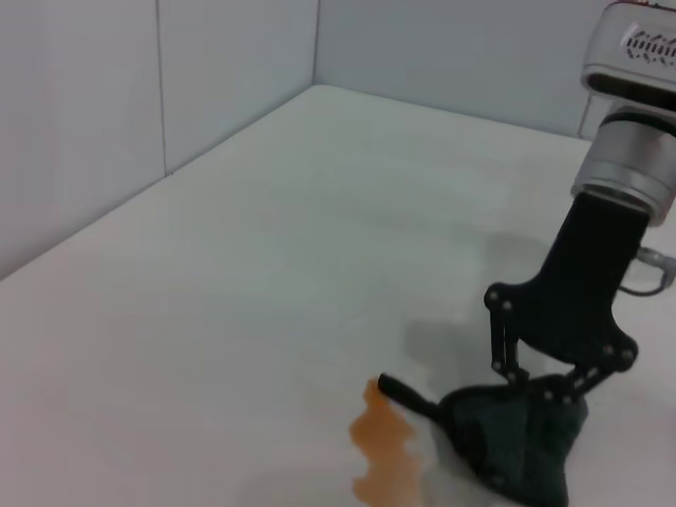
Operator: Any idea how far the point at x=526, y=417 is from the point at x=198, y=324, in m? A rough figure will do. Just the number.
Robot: 0.24
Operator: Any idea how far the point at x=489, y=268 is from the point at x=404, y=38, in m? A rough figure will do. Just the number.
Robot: 0.45
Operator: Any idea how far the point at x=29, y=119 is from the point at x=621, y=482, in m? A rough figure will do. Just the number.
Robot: 0.48
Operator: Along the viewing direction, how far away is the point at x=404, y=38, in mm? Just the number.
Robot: 912
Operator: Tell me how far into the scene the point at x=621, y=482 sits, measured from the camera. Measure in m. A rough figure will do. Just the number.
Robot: 0.40
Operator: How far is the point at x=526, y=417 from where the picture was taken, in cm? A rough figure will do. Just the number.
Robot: 39
